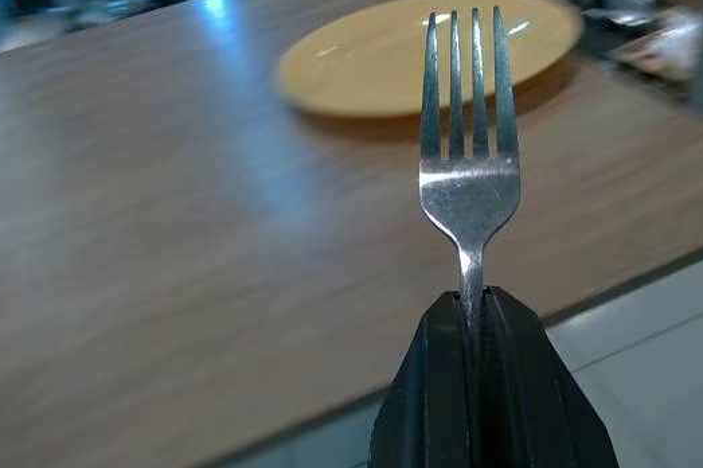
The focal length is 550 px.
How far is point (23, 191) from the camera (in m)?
0.371
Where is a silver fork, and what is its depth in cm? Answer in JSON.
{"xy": [469, 195], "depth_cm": 12.2}
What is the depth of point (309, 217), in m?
0.279
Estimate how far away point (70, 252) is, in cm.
30.1
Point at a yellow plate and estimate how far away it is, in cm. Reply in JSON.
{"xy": [356, 67], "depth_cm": 39.9}
